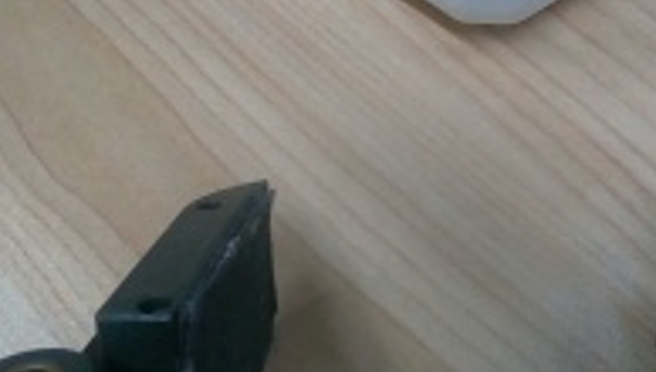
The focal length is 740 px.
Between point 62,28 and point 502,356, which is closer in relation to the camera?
point 502,356

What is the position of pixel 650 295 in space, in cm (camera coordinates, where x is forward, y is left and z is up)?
(10.5, -4.8, -1.6)

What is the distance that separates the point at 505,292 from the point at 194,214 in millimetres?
48

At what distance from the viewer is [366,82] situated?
0.429ft

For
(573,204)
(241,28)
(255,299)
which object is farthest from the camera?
(241,28)

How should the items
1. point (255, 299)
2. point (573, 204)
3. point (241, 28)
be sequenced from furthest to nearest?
point (241, 28), point (573, 204), point (255, 299)

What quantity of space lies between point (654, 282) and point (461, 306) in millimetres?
30

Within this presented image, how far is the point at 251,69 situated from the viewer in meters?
0.135

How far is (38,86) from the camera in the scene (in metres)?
0.137

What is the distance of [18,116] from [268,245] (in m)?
0.065

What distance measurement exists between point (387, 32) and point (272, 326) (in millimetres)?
60

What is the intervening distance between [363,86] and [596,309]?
0.181 feet

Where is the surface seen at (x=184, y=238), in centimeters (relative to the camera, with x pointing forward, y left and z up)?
(8.1, 1.5, -0.6)

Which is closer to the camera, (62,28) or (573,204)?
(573,204)

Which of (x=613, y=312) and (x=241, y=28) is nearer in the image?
(x=613, y=312)

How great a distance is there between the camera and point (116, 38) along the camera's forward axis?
141mm

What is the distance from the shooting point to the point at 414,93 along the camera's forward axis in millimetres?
129

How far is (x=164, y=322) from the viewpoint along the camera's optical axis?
0.214 feet

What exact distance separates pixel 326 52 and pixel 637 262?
0.214 feet

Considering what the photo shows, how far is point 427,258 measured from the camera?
0.368ft

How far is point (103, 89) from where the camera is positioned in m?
0.135

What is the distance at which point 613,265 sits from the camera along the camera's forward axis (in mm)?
108

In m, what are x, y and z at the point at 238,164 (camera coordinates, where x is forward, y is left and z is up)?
(0.124, 0.014, 0.004)
